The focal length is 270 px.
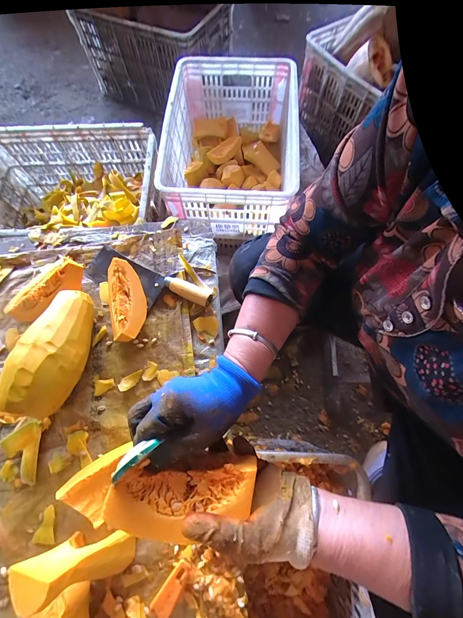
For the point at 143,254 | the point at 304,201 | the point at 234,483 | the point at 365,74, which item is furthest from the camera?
the point at 365,74

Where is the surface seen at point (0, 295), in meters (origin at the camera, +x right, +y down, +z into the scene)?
(-0.480, -0.028, 0.567)

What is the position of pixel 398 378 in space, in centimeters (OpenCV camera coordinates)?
(17.4, 7.2, 28.6)

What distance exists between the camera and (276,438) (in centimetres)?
73.9

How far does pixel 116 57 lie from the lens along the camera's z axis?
950 millimetres

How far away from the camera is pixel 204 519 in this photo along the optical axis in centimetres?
24.1

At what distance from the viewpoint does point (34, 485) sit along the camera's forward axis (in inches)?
17.37

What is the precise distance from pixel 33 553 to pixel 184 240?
583 millimetres

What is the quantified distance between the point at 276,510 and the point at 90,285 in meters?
0.517

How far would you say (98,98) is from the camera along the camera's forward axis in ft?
3.792

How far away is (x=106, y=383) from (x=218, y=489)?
31.7 centimetres

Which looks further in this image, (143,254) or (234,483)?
(143,254)

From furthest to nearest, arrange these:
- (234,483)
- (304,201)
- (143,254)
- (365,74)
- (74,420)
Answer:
(365,74)
(143,254)
(74,420)
(304,201)
(234,483)

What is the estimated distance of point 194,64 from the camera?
770 millimetres

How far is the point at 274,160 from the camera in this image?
928 mm

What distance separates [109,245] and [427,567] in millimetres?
667

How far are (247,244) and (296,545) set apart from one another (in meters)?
0.373

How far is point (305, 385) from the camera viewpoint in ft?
2.584

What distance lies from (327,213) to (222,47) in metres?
1.162

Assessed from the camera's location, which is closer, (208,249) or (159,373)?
(159,373)

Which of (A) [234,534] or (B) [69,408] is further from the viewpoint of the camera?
(B) [69,408]

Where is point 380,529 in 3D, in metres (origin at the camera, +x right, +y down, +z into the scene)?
(0.138, 0.205, 0.254)

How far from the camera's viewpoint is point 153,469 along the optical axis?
27.0 cm
